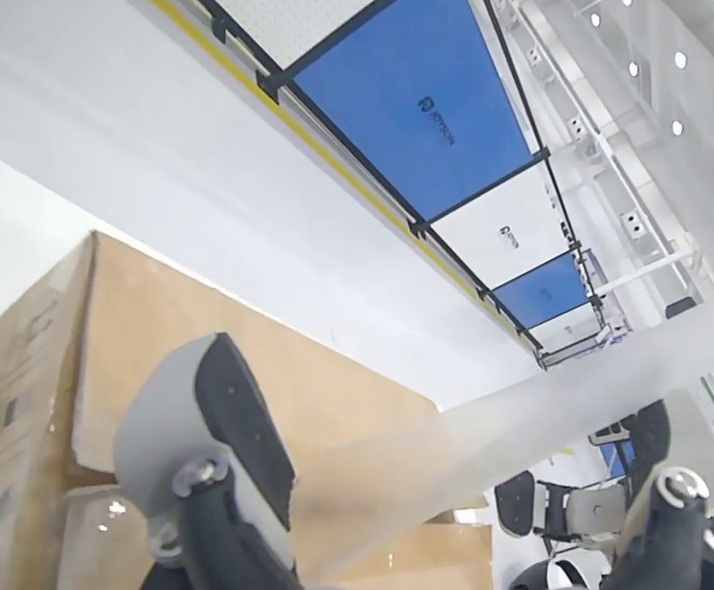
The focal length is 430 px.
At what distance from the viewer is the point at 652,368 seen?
0.315 feet

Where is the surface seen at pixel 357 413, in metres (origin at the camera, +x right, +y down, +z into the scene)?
(0.000, 0.085, 0.307)

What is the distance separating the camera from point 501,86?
2.250 meters

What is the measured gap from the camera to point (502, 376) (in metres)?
3.440

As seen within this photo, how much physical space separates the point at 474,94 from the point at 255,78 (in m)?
1.077

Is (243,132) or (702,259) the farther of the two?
(702,259)

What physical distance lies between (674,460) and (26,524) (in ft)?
0.601

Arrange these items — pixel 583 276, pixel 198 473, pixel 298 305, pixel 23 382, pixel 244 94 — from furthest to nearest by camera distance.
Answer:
pixel 583 276 → pixel 244 94 → pixel 298 305 → pixel 23 382 → pixel 198 473

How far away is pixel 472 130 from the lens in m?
2.442

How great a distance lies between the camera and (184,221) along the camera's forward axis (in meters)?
1.418

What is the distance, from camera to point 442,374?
96.44 inches

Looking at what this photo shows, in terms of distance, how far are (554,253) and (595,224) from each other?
2.757 metres

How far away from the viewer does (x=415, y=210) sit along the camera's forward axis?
9.481 ft

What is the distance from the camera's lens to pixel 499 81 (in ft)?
7.300

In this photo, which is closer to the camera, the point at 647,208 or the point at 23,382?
the point at 23,382

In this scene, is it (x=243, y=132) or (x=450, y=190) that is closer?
(x=243, y=132)

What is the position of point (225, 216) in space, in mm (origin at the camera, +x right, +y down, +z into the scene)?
(-436, -261, 1578)

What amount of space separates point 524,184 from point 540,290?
140.3 cm

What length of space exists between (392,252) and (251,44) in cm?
119.5

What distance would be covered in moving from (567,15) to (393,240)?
5.959m

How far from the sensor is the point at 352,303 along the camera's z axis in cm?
198.9

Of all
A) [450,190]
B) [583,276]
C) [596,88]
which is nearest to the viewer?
[450,190]

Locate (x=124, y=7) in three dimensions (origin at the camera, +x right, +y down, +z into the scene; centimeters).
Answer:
(-79.4, -98.0, 168.0)
